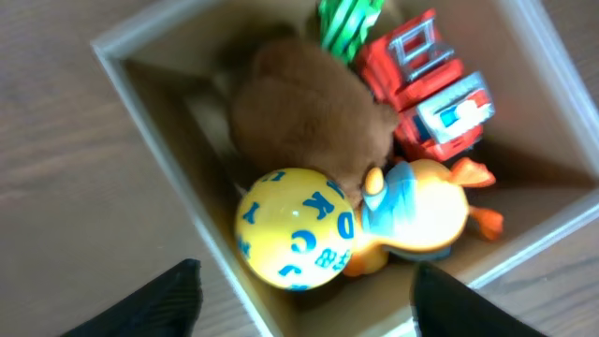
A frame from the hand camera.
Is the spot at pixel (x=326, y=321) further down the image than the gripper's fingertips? Yes.
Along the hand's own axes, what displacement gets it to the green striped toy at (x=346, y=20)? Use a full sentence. It's 0.028 metres to the right, 0.072 metres up and 0.141 metres forward in the gripper's frame.
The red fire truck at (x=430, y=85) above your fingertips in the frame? Yes.
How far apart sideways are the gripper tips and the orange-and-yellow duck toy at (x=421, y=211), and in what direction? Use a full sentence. I need to move sideways to line up with the orange-and-yellow duck toy at (x=421, y=211), and the move is 0.064 metres to the right.
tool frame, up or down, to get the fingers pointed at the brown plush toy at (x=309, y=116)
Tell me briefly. Move the gripper up.
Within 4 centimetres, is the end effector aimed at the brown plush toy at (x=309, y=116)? yes
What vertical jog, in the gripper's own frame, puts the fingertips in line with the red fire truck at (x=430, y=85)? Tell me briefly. Move 0.039 metres up.
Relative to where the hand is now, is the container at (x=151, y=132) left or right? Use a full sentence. From the hand's current position, the container at (x=151, y=132) is to the left.
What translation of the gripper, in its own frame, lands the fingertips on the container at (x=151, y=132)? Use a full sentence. It's 0.068 metres to the left, 0.027 metres up and 0.059 metres forward.
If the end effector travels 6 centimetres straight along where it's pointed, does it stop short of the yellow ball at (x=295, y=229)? no
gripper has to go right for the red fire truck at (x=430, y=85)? yes
